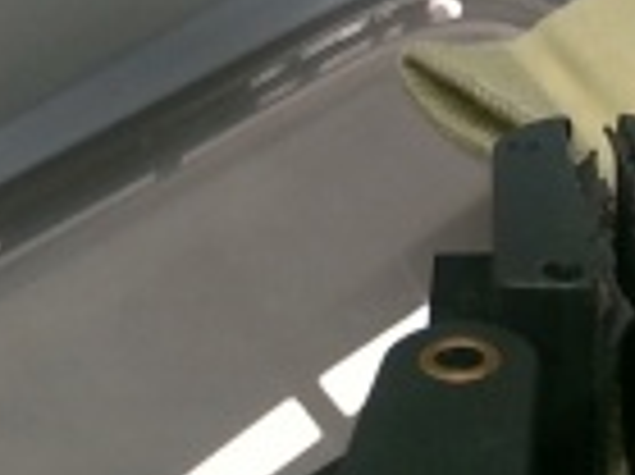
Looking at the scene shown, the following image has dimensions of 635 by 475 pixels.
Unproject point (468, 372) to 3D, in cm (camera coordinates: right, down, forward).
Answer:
(1.1, 0.9, 7.0)

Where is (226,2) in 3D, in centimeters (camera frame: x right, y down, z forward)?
(-1.5, -4.2, 17.9)

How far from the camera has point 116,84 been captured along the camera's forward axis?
0.172 m

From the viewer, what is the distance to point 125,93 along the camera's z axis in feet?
0.564

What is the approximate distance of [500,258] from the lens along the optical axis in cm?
7.9

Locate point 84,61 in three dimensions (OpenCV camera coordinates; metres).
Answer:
(-0.037, -0.029, 0.168)

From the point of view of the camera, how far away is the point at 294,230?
0.517 ft

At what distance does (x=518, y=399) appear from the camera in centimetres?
6.7

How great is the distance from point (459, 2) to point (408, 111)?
2.5 centimetres

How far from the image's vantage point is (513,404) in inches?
2.62

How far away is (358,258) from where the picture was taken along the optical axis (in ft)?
0.508

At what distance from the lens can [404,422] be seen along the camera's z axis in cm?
6.6

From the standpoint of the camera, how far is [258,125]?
166 millimetres

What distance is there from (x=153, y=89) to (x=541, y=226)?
0.101m

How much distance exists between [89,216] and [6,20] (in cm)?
3.2
